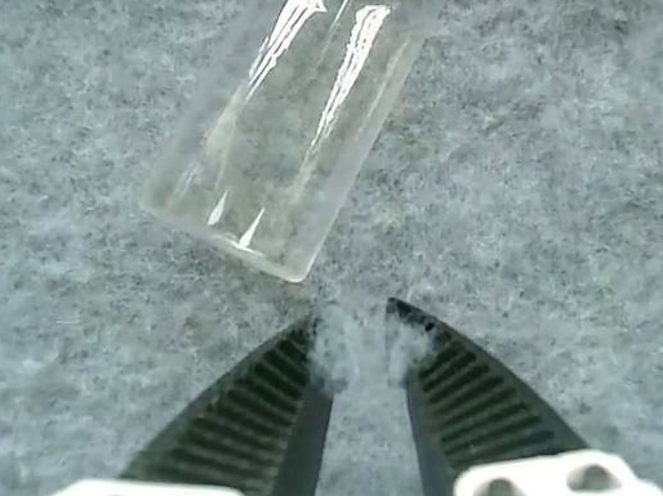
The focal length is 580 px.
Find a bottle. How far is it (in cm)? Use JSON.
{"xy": [258, 169], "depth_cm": 16.1}
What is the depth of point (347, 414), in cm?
15.1
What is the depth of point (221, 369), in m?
0.154
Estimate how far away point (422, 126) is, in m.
0.161
